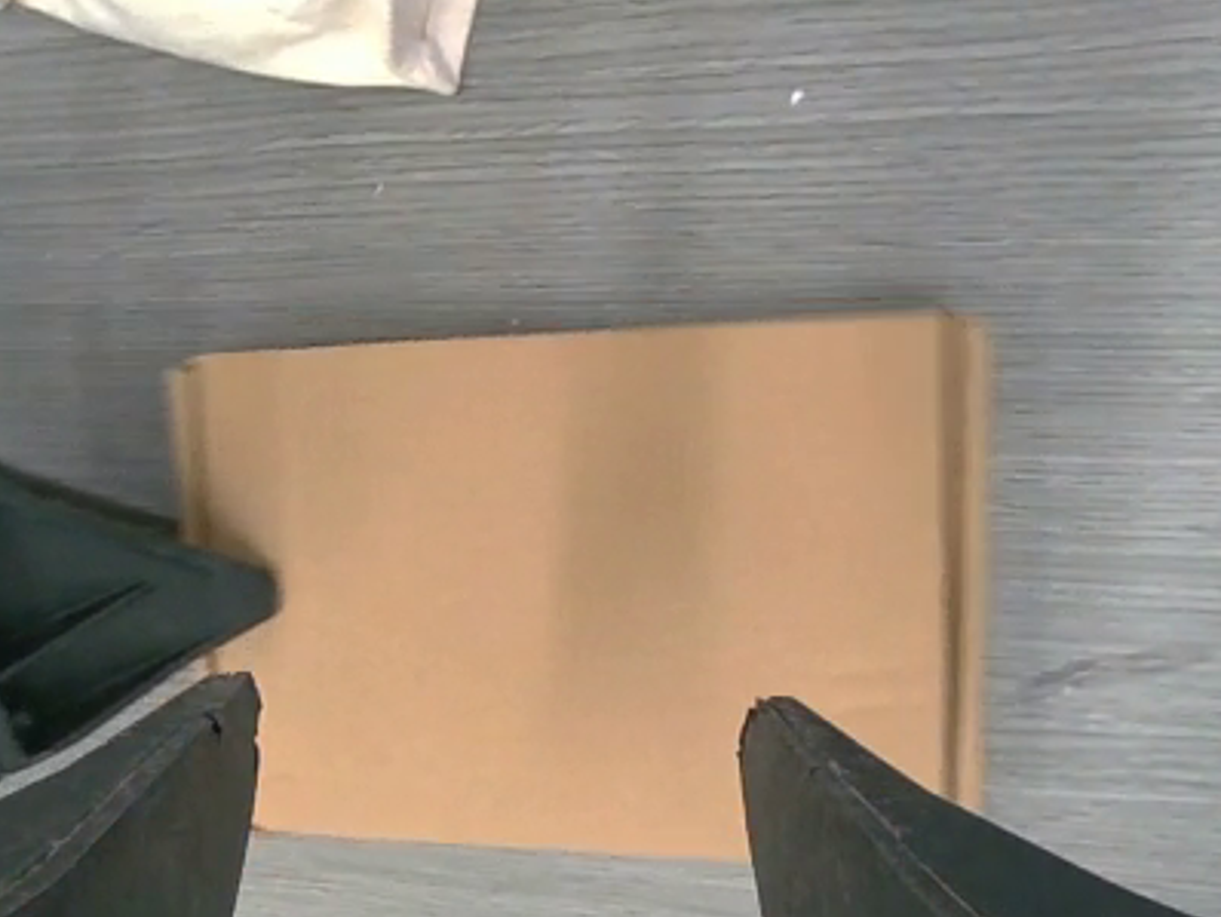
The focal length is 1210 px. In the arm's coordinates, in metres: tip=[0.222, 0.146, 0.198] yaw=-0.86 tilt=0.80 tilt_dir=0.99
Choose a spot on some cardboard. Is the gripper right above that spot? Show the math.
Cardboard: pixel (556, 550)
Spot straight below the gripper: (683, 574)
Offset right in the image ≈ -0.032 m
Offset up in the image ≈ 0.005 m
Image right, in the arm's axes = (cos(yaw), sin(yaw)) = (cos(-0.86), sin(-0.86)) = (0.652, -0.758)
Image up, in the arm's axes = (-sin(yaw), cos(yaw)) = (0.758, 0.652)
Move = offset right × image right + offset up × image up = -0.032 × (0.652, -0.758) + 0.005 × (0.758, 0.652) = (-0.017, 0.028) m
Goal = tip + move = (0.222, 0.146) + (-0.017, 0.028) = (0.205, 0.174) m
Distance to move = √((-0.017)² + 0.028²) = 0.033 m
Lined up (within 0.02 m)? 0.033 ≥ 0.02, so no
